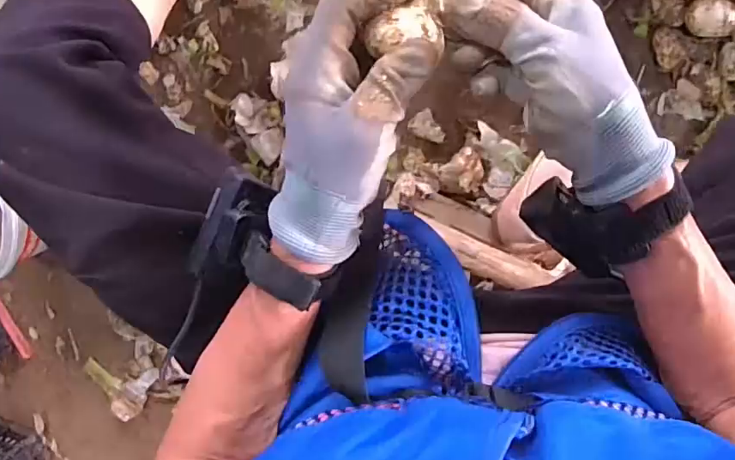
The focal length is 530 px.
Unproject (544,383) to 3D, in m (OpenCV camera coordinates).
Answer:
(0.103, 0.095, 0.299)

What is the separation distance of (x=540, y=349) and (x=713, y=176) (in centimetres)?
22.0

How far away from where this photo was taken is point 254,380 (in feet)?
1.02

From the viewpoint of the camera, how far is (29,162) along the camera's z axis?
0.29 metres

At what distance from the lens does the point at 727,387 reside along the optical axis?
263 millimetres

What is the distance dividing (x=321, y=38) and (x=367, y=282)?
0.473 feet

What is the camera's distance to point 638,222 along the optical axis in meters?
0.26

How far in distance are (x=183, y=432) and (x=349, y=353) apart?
0.13 meters

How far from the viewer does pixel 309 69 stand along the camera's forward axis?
25.8 centimetres

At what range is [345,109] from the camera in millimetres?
254

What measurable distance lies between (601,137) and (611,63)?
39 millimetres

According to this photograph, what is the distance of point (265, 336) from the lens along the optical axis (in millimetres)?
305

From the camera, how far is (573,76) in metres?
0.23

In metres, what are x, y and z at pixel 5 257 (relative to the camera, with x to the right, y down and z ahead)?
(-0.493, 0.058, 0.600)

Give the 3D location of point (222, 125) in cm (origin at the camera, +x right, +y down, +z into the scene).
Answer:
(-19.8, -13.5, 69.2)

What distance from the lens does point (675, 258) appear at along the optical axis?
25.9 centimetres
